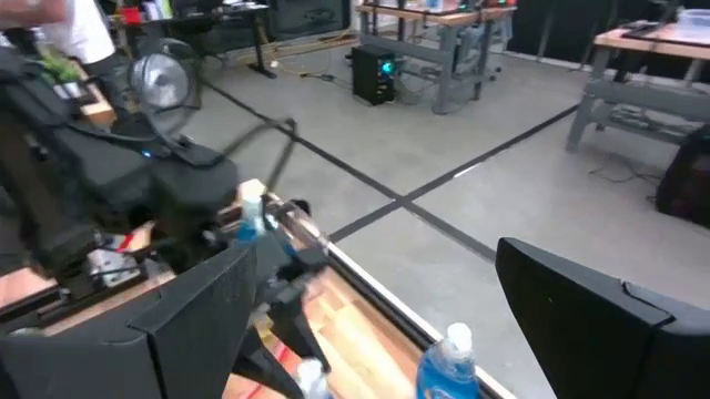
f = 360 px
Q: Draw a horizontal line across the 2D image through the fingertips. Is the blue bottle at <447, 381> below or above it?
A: Below.
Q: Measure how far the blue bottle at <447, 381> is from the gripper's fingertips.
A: Around 35.0 centimeters.
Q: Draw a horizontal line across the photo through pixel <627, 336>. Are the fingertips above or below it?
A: Above.
